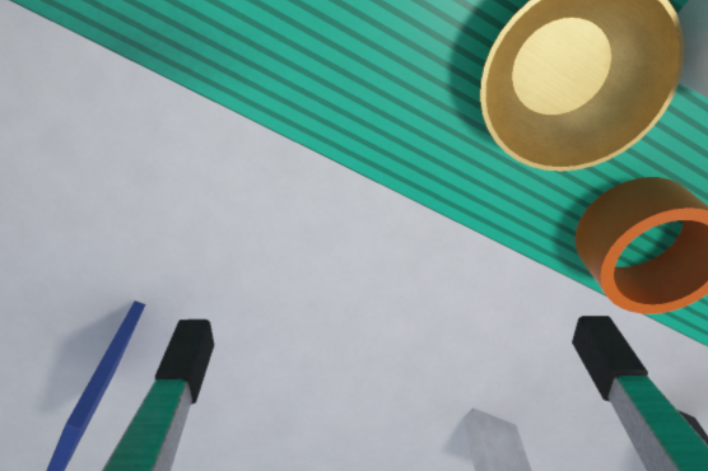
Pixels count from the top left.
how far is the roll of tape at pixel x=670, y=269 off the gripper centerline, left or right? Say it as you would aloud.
twenty-five centimetres to the right

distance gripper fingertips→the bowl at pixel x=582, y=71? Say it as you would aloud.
thirty centimetres

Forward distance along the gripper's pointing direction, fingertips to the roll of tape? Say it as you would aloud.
twenty-four centimetres

